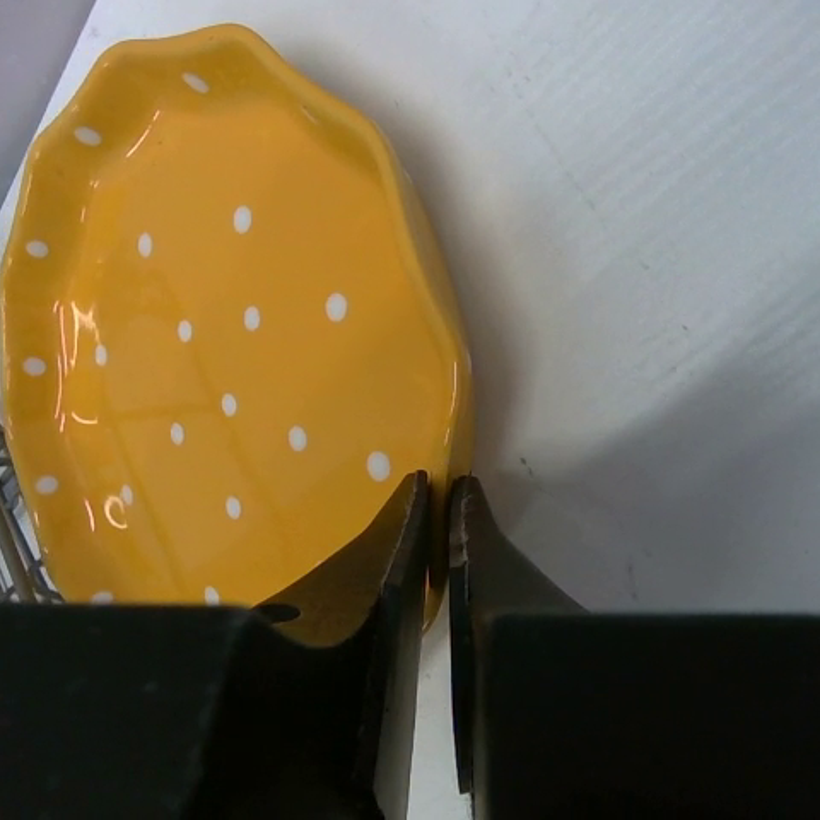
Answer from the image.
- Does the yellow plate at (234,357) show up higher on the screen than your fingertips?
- yes
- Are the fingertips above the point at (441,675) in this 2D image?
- yes
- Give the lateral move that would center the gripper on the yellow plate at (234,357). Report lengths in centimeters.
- 6.3 cm to the left
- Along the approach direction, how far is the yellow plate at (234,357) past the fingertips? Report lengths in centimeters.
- 5.5 cm
